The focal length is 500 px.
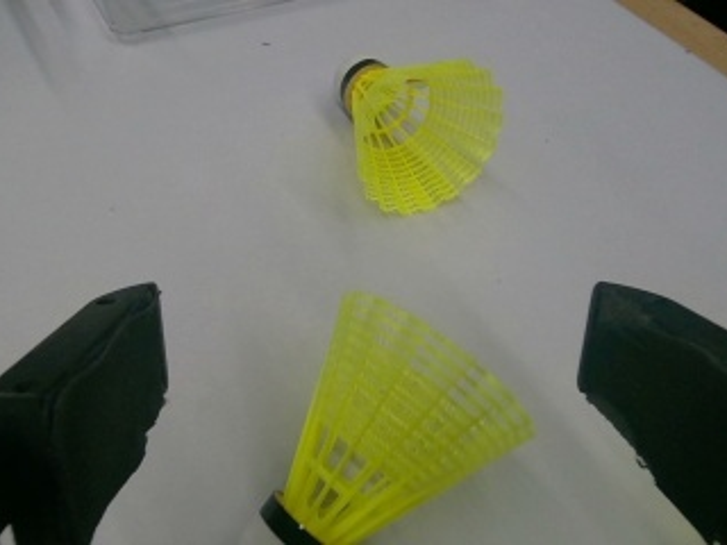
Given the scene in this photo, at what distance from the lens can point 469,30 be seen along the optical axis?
302 mm

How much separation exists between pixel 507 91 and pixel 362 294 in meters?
0.160

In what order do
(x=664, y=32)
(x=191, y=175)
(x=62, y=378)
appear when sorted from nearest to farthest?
(x=62, y=378), (x=191, y=175), (x=664, y=32)

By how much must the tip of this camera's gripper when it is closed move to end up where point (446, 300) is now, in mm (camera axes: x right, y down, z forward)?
(31, 5, 84)

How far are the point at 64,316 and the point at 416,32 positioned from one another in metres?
0.243

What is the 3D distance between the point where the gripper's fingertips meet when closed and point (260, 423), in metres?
0.072

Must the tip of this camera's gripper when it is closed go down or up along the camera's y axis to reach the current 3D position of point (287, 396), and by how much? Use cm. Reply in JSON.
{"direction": "down", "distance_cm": 3.5}

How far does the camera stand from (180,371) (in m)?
0.163

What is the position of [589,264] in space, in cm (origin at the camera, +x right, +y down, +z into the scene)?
(9.7, -0.3, 21.9)

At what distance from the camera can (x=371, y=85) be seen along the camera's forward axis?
0.692 feet

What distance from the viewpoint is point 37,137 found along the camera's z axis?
204mm

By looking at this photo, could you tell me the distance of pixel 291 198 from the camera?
21.0 cm

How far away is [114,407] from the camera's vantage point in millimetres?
71

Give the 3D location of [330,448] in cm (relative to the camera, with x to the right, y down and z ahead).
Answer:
(-0.9, 4.5, 12.5)

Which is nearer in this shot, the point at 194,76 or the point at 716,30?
the point at 194,76

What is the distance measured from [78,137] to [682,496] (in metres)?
0.236

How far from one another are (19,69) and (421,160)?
19.6cm

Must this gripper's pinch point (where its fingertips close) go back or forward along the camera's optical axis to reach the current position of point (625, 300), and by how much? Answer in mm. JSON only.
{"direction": "back", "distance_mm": 26}

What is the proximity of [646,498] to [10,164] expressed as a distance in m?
0.269

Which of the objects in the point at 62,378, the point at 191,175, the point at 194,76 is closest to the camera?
the point at 62,378

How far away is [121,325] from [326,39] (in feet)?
0.799

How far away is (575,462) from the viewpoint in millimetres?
171

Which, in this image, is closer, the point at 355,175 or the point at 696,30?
the point at 355,175

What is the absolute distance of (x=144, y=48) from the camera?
0.807 feet

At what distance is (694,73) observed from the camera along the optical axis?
1.034 ft

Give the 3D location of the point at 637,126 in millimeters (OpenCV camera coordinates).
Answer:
(148, -80, 279)

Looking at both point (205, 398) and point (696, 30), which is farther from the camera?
point (696, 30)
